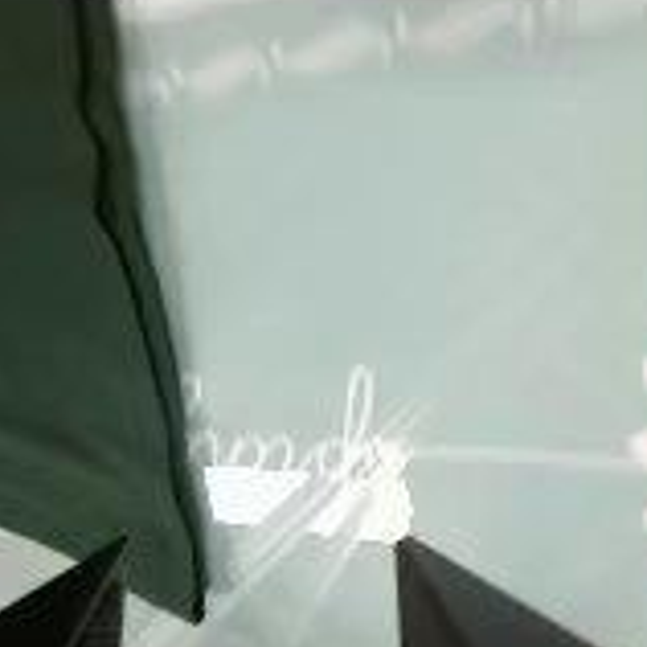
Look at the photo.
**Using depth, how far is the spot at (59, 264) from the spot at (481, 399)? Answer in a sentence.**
Measured in 3D, the distance from the spot at (59, 264) to the spot at (481, 399) is 15.3 centimetres.

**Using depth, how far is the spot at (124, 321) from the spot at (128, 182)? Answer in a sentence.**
Measured in 3D, the distance from the spot at (124, 321) to the spot at (128, 182) is 5.3 centimetres.

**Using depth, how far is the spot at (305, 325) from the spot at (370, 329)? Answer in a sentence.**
Measured in 3D, the distance from the spot at (305, 325) to the spot at (370, 329) is 2.2 centimetres.

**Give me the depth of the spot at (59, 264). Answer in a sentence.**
The depth of the spot at (59, 264) is 32.2 centimetres.

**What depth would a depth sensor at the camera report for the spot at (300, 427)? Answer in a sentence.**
The estimated depth of the spot at (300, 427) from the camera is 30.2 centimetres.

